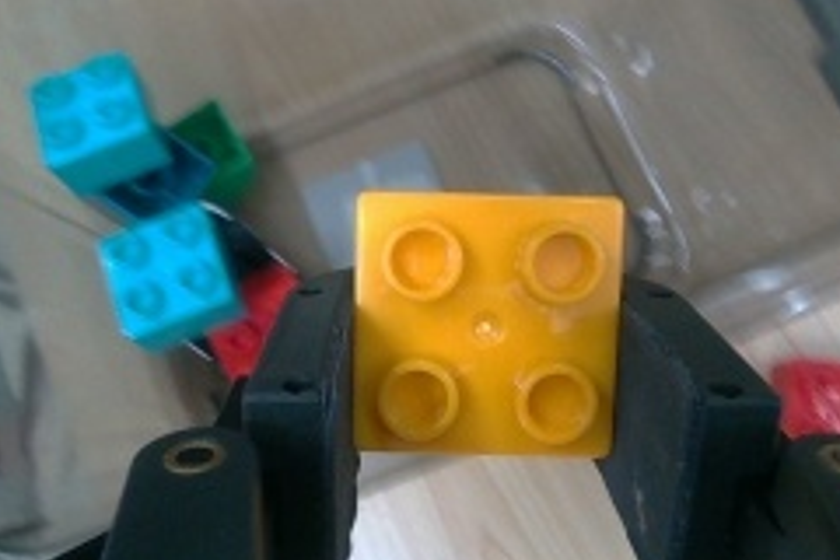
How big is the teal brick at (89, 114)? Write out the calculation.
Physical size: about 3.6 cm
Edges: (72, 70), (118, 184)
Apparent size = sqrt((118 - 72)^2 + (184 - 70)^2) = 123 px
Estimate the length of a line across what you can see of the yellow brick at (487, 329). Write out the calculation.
Physical size: about 3.4 cm
Edges: (484, 454), (491, 198)
Apparent size = sqrt((491 - 484)^2 + (454 - 198)^2) = 256 px
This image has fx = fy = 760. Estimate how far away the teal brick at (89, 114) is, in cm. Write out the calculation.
Depth = focal length * physical size / apparent size = 760 * 3.6 / 123 = 22.2 cm
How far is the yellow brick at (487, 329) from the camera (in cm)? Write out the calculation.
Depth = focal length * physical size / apparent size = 760 * 3.4 / 256 = 10.1 cm
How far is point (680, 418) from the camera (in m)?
0.077
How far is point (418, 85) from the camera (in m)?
0.300
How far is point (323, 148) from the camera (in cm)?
29.8
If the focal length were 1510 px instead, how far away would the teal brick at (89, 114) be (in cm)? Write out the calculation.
Depth = focal length * physical size / apparent size = 1510 * 3.6 / 123 = 44.2 cm
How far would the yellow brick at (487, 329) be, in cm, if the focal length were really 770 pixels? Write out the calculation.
Depth = focal length * physical size / apparent size = 770 * 3.4 / 256 = 10.2 cm
